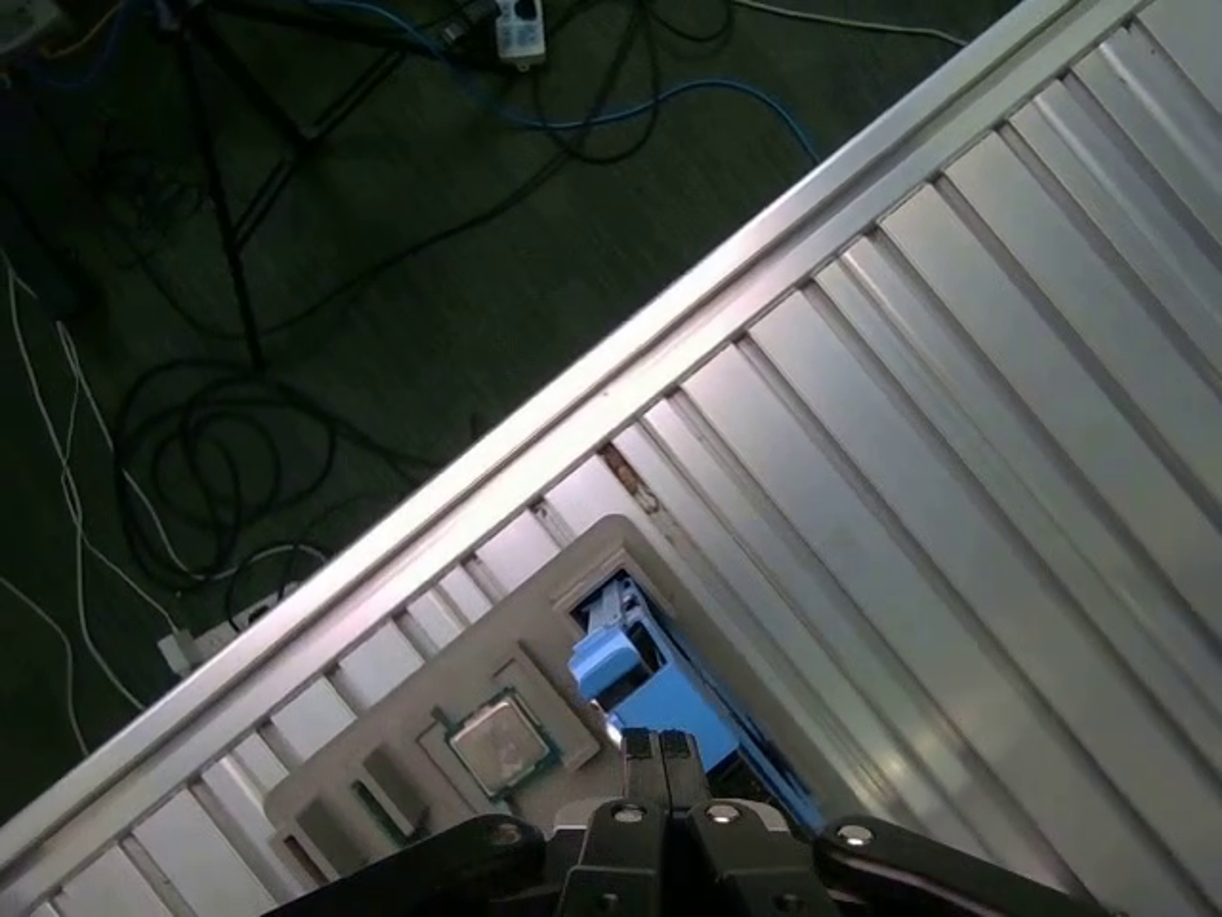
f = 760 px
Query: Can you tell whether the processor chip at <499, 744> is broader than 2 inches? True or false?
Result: false
